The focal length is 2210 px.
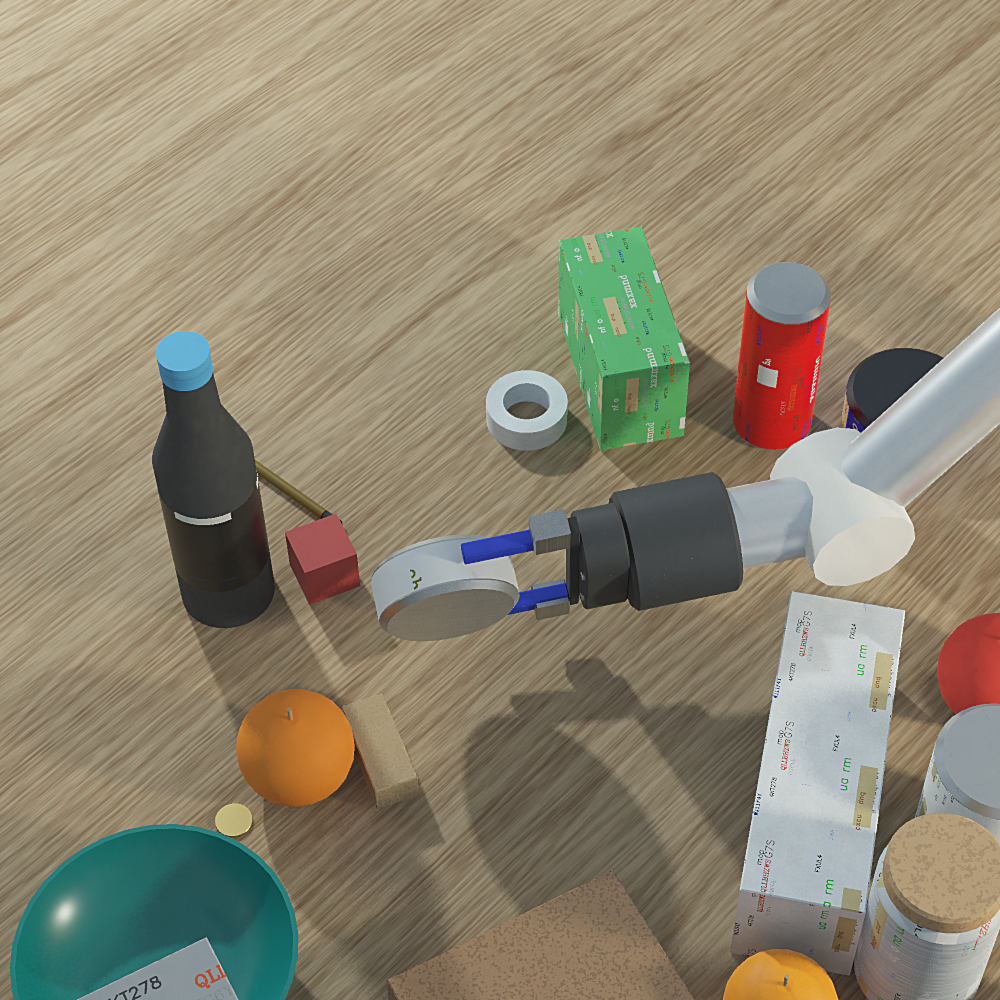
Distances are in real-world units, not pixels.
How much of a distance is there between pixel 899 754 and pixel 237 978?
0.417 m

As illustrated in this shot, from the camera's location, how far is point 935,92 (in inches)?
66.77

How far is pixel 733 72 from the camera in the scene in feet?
5.619

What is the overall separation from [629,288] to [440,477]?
0.178 meters

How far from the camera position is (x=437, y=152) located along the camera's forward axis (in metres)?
1.663

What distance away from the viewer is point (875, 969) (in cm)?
120.7

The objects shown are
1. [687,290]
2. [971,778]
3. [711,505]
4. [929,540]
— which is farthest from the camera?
[687,290]

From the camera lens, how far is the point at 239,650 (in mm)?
1391

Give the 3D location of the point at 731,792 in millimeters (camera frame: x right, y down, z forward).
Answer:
(139, 175, 1324)

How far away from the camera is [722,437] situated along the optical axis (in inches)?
58.70

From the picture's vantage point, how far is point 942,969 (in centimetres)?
117.0

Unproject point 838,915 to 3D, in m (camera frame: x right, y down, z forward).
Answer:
(0.183, 0.225, 1.198)

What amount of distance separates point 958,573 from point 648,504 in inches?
9.59

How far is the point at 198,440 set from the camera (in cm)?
127.2

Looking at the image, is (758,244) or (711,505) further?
(758,244)

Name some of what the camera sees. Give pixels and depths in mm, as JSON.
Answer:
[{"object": "bottle", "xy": [209, 492], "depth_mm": 1291}]

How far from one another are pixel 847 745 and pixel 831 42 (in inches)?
27.31

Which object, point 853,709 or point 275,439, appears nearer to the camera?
point 853,709
